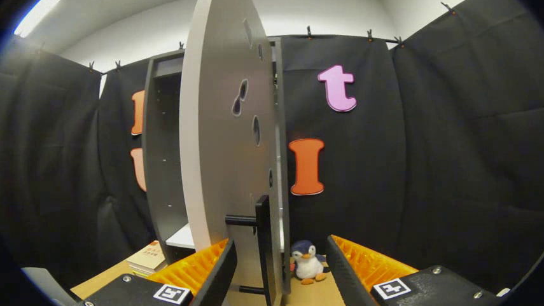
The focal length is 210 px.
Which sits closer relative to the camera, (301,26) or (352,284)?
(352,284)

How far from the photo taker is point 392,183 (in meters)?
0.86

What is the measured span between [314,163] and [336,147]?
12.8 centimetres

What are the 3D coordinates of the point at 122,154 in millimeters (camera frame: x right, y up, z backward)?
(-887, -11, -1007)

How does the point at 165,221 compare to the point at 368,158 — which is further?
the point at 368,158

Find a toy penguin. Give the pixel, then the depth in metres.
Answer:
(307, 262), 0.700 metres

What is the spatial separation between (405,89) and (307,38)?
0.58 metres

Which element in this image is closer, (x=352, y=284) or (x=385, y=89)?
(x=352, y=284)

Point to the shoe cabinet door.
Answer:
(220,139)

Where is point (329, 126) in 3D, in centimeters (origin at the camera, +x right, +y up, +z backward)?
(25.8, 13.4, -90.2)

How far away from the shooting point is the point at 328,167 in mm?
903

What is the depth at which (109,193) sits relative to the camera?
0.98 m

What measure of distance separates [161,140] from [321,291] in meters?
0.81

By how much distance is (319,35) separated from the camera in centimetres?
90.8

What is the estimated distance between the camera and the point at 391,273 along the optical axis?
0.251ft

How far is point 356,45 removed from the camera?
0.89 m

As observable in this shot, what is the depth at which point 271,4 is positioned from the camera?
1.14 m

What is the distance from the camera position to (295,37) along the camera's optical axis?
92.2cm

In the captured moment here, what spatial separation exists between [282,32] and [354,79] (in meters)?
0.61
